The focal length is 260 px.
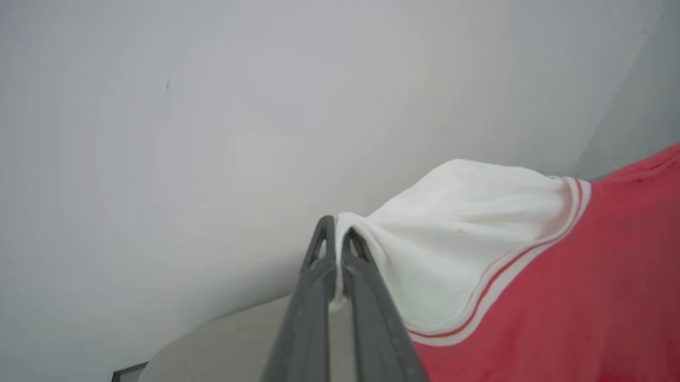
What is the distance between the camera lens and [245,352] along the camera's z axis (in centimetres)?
37.9

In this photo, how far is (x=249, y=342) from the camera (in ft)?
1.273

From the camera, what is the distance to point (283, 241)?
446mm

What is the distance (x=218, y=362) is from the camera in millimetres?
376

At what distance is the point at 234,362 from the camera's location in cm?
37.2

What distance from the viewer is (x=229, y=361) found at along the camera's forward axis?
0.374 metres
